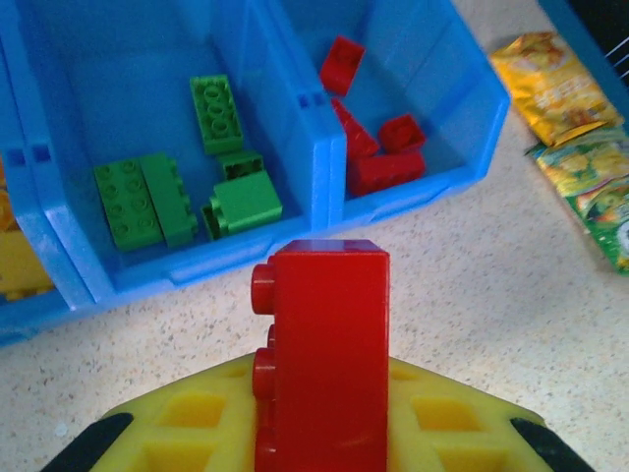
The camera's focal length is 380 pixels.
what's the real distance the point at (58, 167) to the red lego @ (329, 354)
(in cm)
approximately 18.4 centimetres

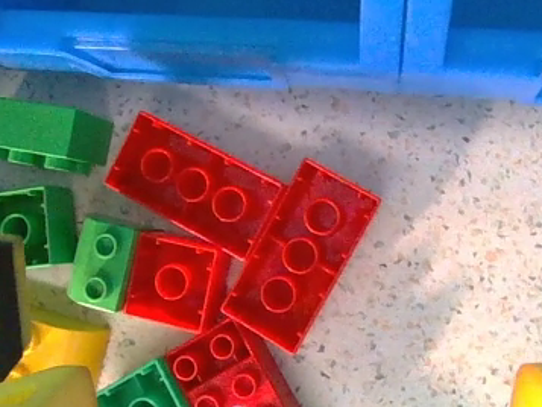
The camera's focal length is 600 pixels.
what's the real distance the red bricks @ (299, 252) to the point at (498, 75)
(in cm)
approximately 9.1 centimetres

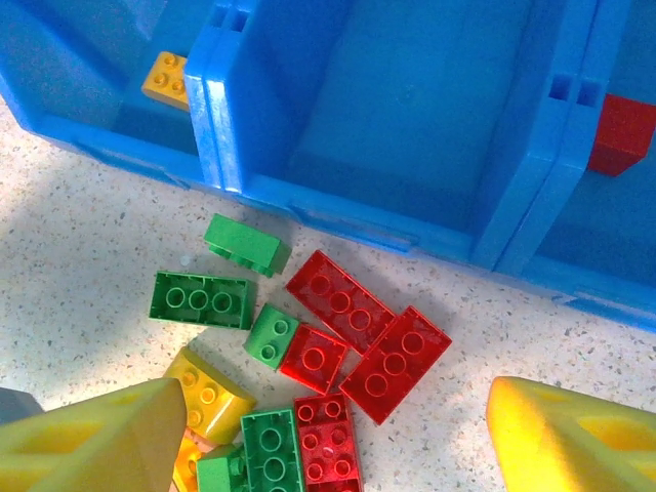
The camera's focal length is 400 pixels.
what's the real distance the point at (421, 92) to the red brick @ (627, 133)
(in cm)
approximately 12.6 centimetres

